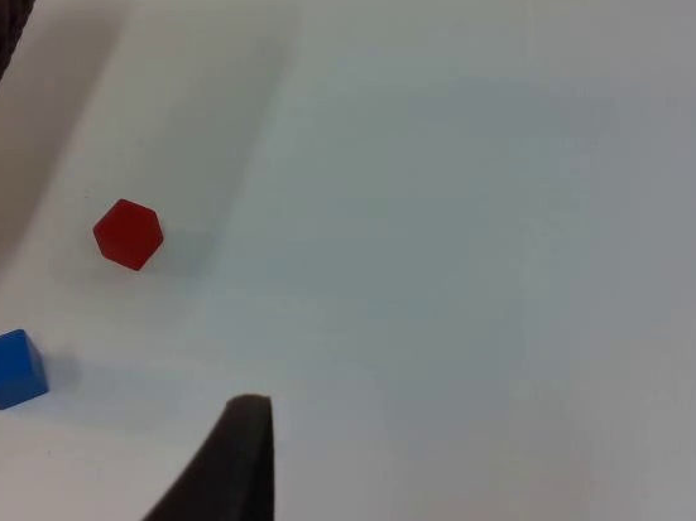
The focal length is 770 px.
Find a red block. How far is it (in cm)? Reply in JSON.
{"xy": [128, 235], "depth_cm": 47.9}
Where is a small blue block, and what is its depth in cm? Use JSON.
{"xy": [10, 367], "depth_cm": 41.7}
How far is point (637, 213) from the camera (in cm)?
51.1
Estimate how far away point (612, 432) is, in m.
0.413
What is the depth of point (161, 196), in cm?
53.7
